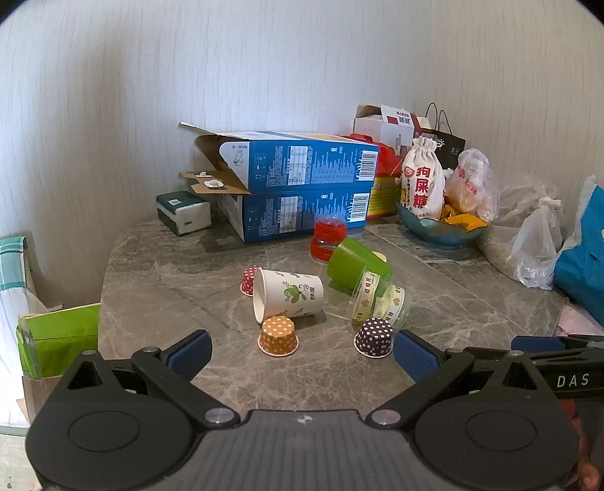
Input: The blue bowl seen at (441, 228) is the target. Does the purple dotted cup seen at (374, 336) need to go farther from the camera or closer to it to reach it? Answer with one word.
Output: farther
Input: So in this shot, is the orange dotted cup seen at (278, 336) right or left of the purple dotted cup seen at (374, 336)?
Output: left
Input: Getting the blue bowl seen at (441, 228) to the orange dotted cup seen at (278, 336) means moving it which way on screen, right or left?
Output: left
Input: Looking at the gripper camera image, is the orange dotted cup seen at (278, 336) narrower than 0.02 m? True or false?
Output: false
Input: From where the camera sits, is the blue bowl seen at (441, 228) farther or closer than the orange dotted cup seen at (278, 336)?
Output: farther
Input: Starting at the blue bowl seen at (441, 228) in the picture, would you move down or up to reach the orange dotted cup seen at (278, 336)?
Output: down
